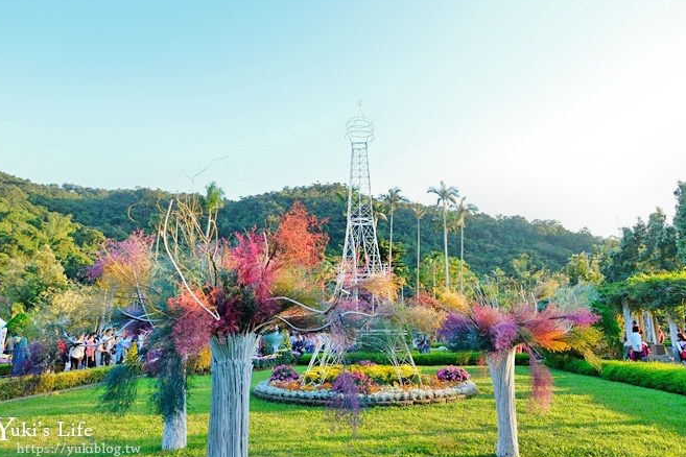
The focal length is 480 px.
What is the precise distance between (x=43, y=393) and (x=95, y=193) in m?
57.4

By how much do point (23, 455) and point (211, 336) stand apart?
16.2 feet

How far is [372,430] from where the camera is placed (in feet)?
29.8

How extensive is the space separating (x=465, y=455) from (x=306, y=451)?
2421 millimetres

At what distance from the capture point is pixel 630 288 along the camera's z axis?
21031 mm

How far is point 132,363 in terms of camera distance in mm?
4731

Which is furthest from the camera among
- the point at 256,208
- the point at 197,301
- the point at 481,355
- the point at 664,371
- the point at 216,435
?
the point at 256,208

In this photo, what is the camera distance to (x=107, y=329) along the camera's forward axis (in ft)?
17.4

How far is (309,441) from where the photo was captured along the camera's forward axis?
26.8 ft

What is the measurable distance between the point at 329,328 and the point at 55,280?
3598 centimetres

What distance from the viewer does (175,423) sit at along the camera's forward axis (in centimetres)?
720

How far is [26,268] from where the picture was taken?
36726 mm

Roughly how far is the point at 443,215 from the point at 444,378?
111 ft

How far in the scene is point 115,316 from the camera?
16.4 ft

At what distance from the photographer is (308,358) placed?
23832 millimetres

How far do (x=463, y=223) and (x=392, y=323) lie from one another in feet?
142

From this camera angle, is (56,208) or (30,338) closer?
(30,338)

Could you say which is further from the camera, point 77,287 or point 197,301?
point 77,287

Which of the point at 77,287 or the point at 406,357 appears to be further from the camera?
the point at 406,357

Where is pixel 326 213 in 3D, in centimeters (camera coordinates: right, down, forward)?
(-175, -158, 5078)

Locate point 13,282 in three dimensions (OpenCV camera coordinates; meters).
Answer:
(-24.49, 4.00, 35.82)

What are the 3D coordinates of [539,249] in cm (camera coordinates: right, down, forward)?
(2474, 271, 6104)

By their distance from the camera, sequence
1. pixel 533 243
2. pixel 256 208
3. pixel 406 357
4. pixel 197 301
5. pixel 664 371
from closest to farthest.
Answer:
1. pixel 197 301
2. pixel 664 371
3. pixel 406 357
4. pixel 256 208
5. pixel 533 243
